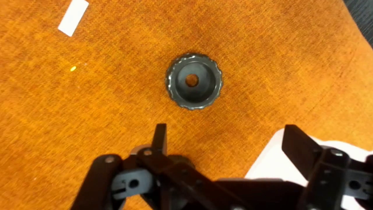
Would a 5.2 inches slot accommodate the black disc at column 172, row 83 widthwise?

Yes

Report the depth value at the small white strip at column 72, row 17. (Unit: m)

0.211 metres

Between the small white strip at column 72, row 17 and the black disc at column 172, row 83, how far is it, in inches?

4.6 inches

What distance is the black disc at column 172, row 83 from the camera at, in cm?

23.2 centimetres

